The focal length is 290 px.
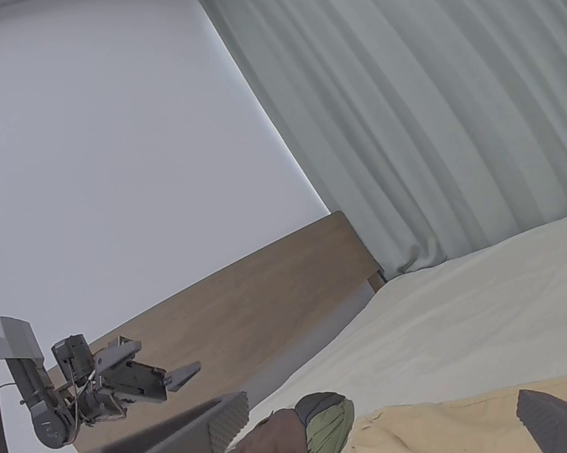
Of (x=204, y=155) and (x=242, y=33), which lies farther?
(x=242, y=33)

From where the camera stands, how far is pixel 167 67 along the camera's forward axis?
1.564 m

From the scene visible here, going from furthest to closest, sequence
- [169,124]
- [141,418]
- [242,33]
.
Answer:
[242,33] > [169,124] > [141,418]

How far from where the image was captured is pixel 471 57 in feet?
2.671

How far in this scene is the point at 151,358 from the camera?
3.094 feet

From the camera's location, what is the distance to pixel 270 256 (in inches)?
51.30

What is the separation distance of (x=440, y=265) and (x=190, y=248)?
1088mm

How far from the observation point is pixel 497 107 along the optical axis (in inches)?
31.58

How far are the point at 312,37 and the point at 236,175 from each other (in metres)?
0.763

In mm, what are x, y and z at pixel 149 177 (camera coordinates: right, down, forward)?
(-602, -218, 1306)

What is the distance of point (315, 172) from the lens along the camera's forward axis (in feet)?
5.081

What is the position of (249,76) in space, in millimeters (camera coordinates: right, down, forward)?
(-238, -884, 1702)

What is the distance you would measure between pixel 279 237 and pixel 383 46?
0.980 m

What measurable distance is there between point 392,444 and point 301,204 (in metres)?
1.313

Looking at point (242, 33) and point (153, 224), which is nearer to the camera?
point (153, 224)

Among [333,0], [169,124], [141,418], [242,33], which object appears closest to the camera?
[141,418]

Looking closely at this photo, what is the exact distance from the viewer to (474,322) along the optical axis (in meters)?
0.557

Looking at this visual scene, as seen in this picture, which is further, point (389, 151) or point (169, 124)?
point (169, 124)

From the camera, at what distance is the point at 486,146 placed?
891 mm

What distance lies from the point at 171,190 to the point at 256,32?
101.0cm

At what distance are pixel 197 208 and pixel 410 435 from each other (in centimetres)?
121.0

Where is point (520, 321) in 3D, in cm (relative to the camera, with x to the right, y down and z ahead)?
(46.3, 19.2, 42.9)

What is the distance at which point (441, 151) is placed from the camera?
1.016m
